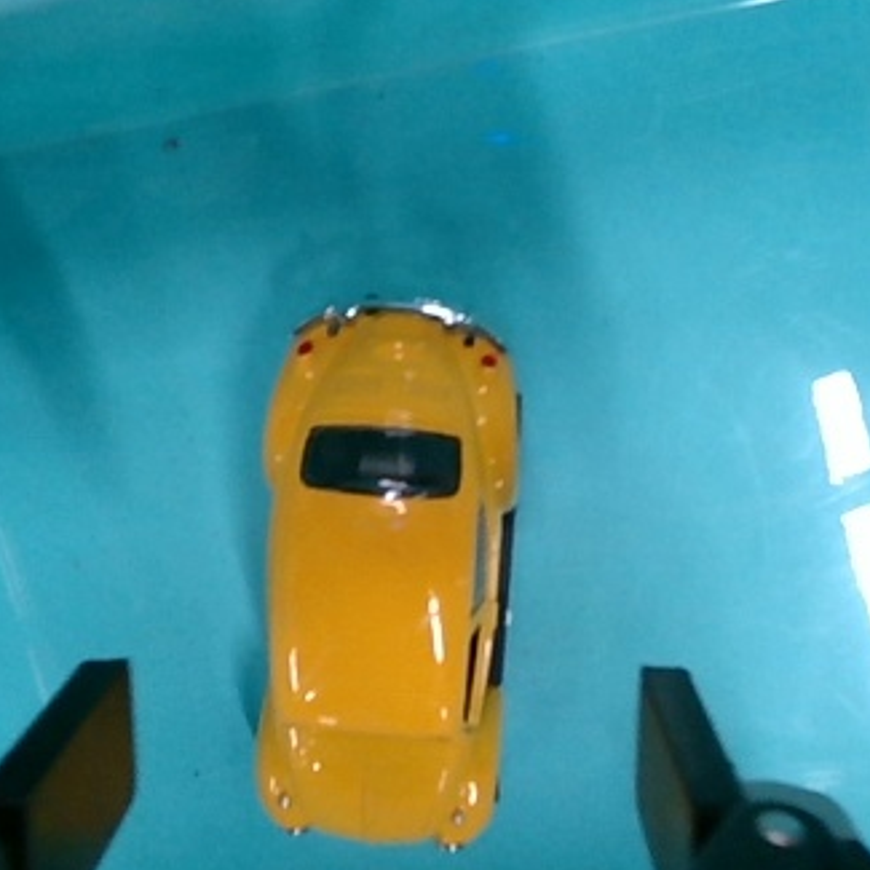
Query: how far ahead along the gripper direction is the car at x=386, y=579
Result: 1.3 centimetres
